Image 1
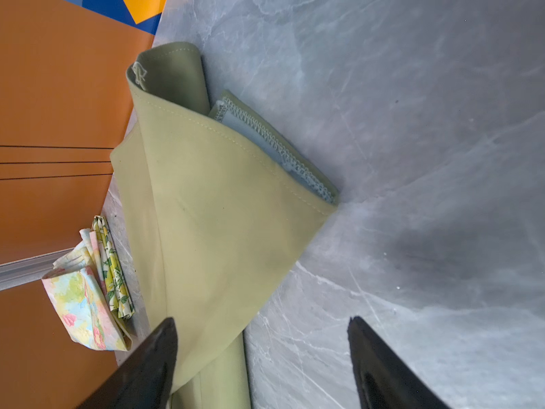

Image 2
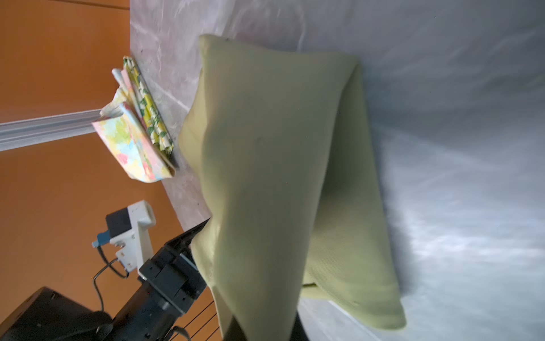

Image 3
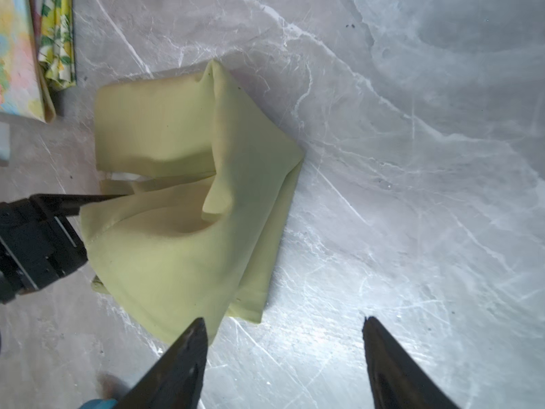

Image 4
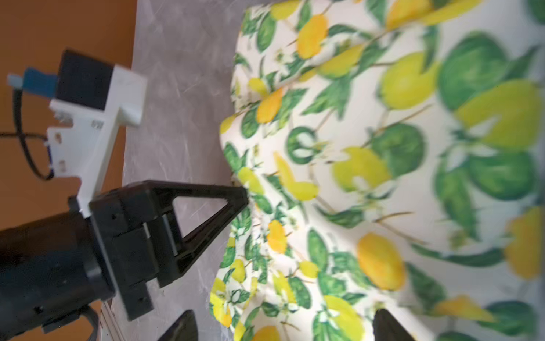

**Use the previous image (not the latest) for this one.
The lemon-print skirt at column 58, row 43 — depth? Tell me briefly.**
It's 30.7 centimeters away.

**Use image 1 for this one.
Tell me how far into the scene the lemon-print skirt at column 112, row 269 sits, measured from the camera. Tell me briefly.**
The depth is 39.9 centimeters.

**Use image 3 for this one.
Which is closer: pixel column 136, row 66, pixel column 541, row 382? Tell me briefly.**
That's pixel column 541, row 382.

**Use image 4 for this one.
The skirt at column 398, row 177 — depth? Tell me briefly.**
It's roughly 10.1 centimeters from the lens.

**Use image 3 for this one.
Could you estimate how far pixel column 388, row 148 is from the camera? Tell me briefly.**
It's about 16.8 centimeters away.

